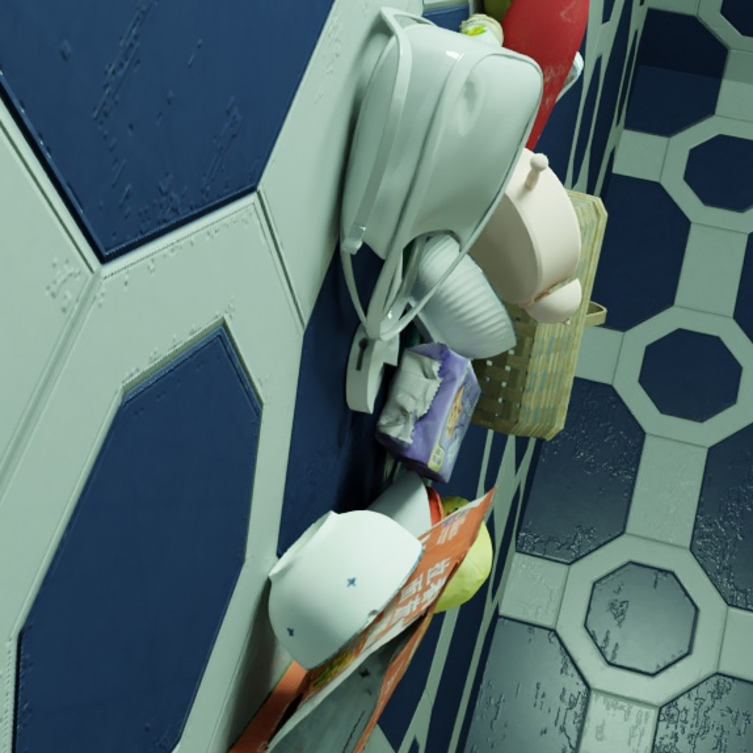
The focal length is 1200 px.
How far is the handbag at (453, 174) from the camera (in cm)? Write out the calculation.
Edge pixels: (461, 33), (379, 340)
True size parallel to the image plane: about 21.9 cm
Size in the image = sqrt((461 - 379)^2 + (340 - 33)^2) = 318 px
Depth = focal length * true size / size in the image = 1200 * 21.9 / 318 = 82.6 cm
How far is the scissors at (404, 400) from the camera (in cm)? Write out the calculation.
Edge pixels: (423, 353), (398, 460)
True size parallel to the image plane: about 9.9 cm
Size in the image = sqrt((423 - 398)^2 + (460 - 353)^2) = 110 px
Depth = focal length * true size / size in the image = 1200 * 9.9 / 110 = 108.0 cm
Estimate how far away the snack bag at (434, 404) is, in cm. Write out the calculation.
Edge pixels: (450, 348), (406, 466)
True size parallel to the image plane: about 10.6 cm
Size in the image = sqrt((450 - 406)^2 + (466 - 348)^2) = 126 px
Depth = focal length * true size / size in the image = 1200 * 10.6 / 126 = 101.0 cm
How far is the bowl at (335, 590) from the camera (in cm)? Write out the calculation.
Edge pixels: (396, 521), (276, 640)
True size parallel to the image plane: about 11.3 cm
Size in the image = sqrt((396 - 276)^2 + (640 - 521)^2) = 169 px
Depth = focal length * true size / size in the image = 1200 * 11.3 / 169 = 80.2 cm
